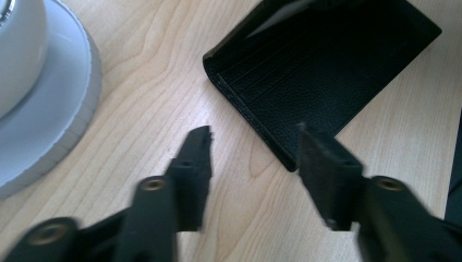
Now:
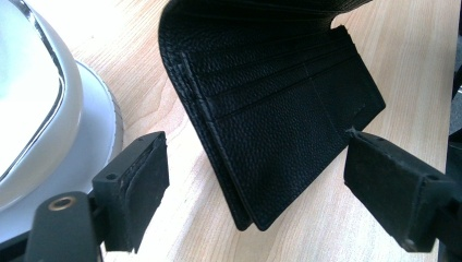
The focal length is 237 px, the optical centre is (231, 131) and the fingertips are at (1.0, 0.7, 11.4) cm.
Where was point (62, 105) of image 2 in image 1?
[11, 18]
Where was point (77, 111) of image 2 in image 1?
[39, 43]
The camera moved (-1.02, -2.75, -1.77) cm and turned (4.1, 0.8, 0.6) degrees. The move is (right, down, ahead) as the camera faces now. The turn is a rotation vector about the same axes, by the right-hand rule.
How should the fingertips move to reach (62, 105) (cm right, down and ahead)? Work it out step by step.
Match in image 1: (11, 18)
Lens distortion: small
With the camera's turn undone = (11, 18) rotated by (-4.1, -0.8, -0.6) degrees = (11, 39)
Disparity in y = 39 - 105 = -66 px
Pixels from centre = 39 - 131 = -92 px
Depth = (focal length * move down - pixels from centre * move ahead) / disparity = (237 * (-2.75) - (-92) * (-1.77)) / (-66) = (-651.75 - 162.84) / (-66) = -814.59 / (-66) = 12.3 cm
Right of the camera = (x - centre x) * depth / focal length = (62 - 231) * 12.3 / 237 = -8.8 cm
Down from the camera = (y - centre y) * depth / focal length = (105 - 131) * 12.3 / 237 = -1.3 cm
From the fingertips = (right, down, depth) - fingertips = (-8.8, -1.3, 12.3) - (1.0, 0.7, 11.4) = (-9.8, -2.0, 0.9) cm
Would the fingertips close on that exact spot? no
